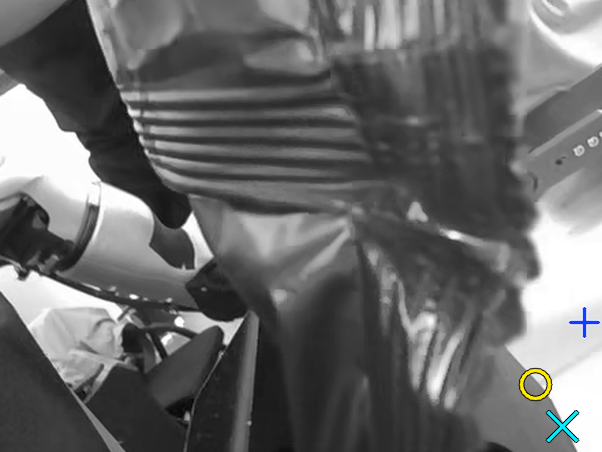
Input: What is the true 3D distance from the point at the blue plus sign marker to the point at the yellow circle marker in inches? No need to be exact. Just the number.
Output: 12
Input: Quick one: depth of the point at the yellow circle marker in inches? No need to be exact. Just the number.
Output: 3
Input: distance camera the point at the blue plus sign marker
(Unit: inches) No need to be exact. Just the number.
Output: 13
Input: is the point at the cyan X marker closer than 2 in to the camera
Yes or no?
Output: no
